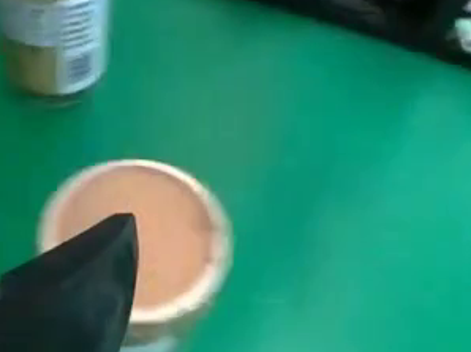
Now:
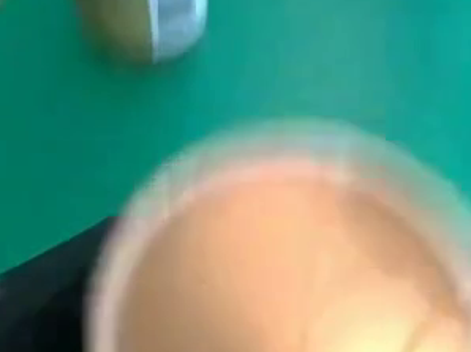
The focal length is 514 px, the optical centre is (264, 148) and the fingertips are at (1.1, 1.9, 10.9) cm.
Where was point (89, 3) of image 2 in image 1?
[13, 58]
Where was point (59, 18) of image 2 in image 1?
out of view
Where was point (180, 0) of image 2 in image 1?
[83, 66]
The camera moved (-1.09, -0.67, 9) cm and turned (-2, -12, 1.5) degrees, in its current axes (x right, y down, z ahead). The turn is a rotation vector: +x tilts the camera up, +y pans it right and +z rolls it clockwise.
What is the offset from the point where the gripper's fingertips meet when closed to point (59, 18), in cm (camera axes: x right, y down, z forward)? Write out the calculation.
Match in image 1: out of view, so can't triangulate
Depth ≈ 25.0 cm
Right of the camera ≈ -10.1 cm
Down from the camera ≈ -6.4 cm
From the fingertips = (right, down, depth) - fingertips = (-10.1, -6.4, 25.0) - (1.1, 1.9, 10.9) = (-11.2, -8.3, 14.1) cm
Between the fingers? no
